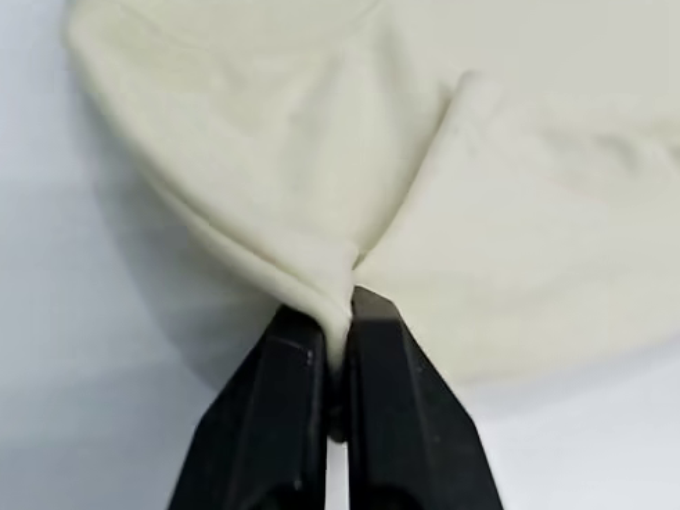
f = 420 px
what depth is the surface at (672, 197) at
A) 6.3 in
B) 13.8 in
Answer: A
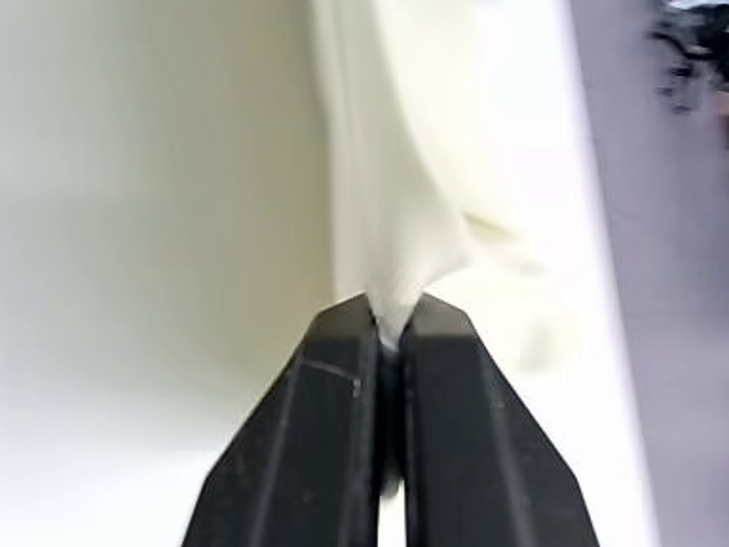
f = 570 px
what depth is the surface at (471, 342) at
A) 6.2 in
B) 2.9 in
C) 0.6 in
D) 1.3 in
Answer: B
